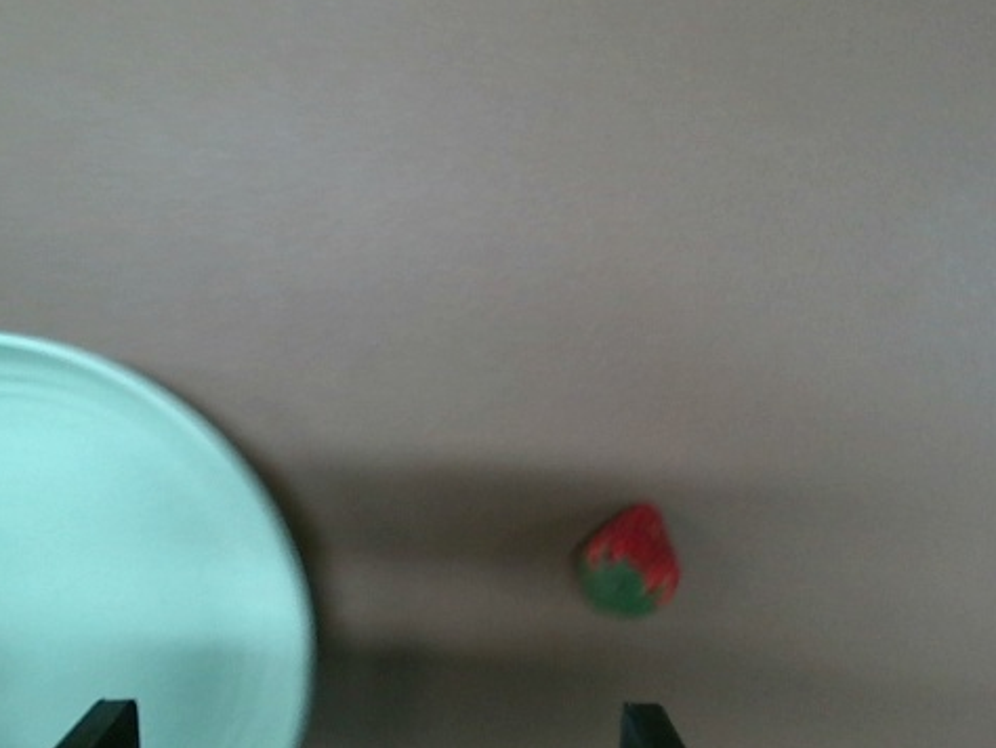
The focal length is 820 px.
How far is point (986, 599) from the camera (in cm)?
28.1
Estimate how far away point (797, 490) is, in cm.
27.3
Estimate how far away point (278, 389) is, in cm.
26.1
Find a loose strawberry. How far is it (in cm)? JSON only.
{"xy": [627, 562], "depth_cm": 24.4}
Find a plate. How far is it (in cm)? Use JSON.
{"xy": [30, 530], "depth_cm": 25.8}
